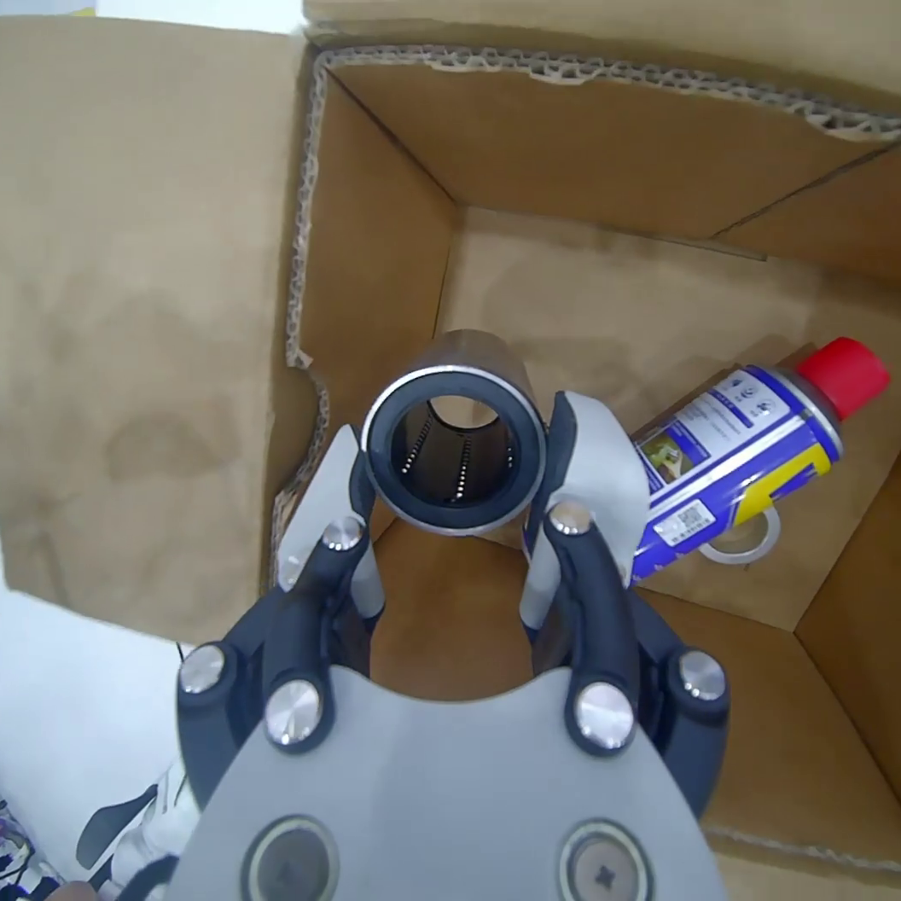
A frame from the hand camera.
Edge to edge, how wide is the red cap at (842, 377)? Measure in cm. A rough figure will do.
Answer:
3 cm
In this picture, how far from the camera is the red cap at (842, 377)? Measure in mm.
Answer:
178 mm
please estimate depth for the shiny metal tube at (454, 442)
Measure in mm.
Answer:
152 mm
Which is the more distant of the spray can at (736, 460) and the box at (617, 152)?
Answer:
The spray can
